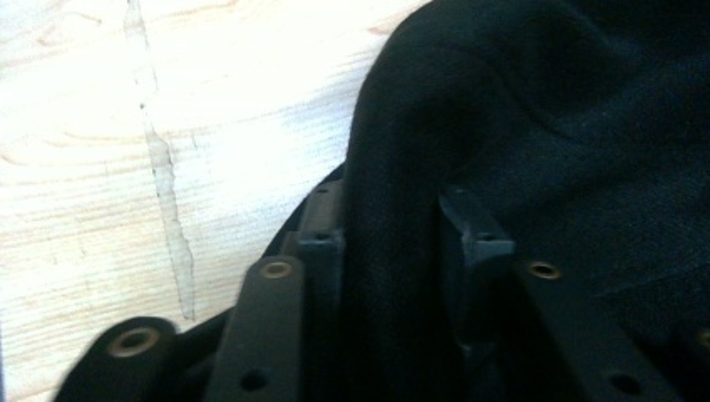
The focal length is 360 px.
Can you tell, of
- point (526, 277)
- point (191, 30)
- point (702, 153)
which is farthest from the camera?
point (191, 30)

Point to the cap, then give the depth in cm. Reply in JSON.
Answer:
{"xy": [570, 108], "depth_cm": 11.9}

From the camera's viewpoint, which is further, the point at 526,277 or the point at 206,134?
the point at 206,134

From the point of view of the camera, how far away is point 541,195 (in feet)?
0.376

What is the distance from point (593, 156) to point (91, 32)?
0.696 ft

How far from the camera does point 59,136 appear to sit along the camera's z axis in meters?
0.156

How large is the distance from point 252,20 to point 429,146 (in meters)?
0.107

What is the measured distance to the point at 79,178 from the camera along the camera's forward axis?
0.151 metres

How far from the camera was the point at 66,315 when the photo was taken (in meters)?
0.141

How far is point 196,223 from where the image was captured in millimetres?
142

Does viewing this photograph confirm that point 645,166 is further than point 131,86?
No

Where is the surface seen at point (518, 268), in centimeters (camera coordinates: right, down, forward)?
(3.3, 1.4, 7.3)

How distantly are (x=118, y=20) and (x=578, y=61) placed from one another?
0.189 meters

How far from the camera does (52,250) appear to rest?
147mm

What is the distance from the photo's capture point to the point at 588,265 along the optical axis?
107 millimetres

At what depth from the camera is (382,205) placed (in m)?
0.088

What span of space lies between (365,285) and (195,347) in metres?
0.037

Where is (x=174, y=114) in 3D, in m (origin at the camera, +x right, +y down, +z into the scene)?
(-0.075, -0.036, 0.152)
